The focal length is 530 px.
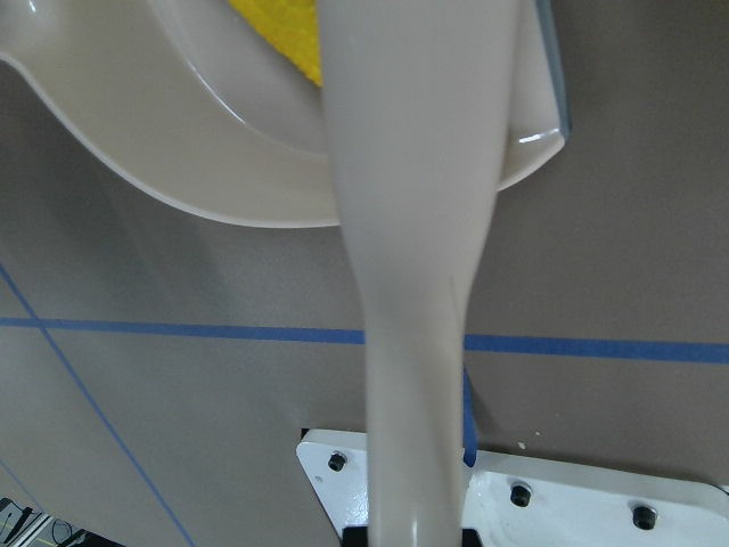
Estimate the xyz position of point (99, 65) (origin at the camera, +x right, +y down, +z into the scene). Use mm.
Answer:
(-111, -86, 219)

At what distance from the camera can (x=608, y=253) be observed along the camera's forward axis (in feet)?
0.686

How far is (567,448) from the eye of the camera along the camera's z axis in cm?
27.5

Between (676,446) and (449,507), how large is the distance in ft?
0.578

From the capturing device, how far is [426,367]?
123 millimetres

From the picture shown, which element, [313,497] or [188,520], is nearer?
[313,497]

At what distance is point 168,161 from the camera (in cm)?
22.2

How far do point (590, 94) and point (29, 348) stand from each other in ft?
1.764

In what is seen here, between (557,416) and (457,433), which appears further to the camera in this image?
(557,416)

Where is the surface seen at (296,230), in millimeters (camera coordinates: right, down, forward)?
(-36, -21, 275)

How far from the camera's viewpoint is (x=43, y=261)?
1.336ft

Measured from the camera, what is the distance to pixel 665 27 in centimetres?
16.2

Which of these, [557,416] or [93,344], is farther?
[93,344]

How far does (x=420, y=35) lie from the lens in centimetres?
11.3

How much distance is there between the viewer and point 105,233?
35.1cm

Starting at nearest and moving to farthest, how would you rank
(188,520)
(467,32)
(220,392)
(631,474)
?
(467,32)
(631,474)
(220,392)
(188,520)

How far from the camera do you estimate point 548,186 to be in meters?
0.205

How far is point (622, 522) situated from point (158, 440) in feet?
1.311

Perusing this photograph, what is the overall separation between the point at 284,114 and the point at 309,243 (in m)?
0.068

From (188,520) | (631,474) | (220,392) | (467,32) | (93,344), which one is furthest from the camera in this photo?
(188,520)

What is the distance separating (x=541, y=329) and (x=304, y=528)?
32.5cm

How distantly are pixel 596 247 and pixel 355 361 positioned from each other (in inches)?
6.06

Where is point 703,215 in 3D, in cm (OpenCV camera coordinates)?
(12.0, -2.0, 18.6)
